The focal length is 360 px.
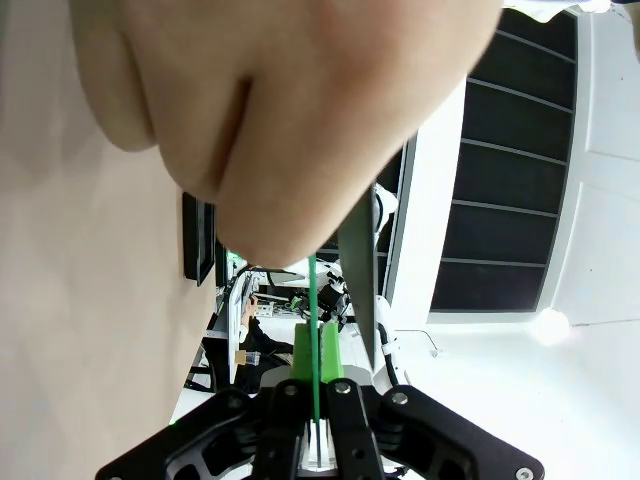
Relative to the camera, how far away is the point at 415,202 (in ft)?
15.702

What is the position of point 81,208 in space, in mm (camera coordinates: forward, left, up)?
(275, 213, 33)

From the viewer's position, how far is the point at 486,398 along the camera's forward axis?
152.01 inches

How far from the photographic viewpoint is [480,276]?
539.7 cm

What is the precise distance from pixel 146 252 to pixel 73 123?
0.773ft

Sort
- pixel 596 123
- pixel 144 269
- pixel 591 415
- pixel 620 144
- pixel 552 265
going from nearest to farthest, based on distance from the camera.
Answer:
pixel 144 269 → pixel 591 415 → pixel 620 144 → pixel 596 123 → pixel 552 265

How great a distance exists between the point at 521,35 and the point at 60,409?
6002mm

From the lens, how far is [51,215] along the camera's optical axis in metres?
0.229

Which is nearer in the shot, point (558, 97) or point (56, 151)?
point (56, 151)

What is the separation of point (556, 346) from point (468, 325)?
1.564 metres

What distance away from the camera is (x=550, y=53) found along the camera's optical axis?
4212 mm

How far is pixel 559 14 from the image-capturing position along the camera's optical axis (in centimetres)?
397.5

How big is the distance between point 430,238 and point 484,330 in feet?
6.083

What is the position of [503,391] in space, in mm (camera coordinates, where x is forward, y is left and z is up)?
(3957, -2346, -1864)

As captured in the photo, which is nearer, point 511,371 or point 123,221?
point 123,221

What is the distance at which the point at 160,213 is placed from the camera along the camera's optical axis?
494mm

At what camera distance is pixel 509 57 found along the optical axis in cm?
424.6

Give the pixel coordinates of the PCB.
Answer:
(313,294)
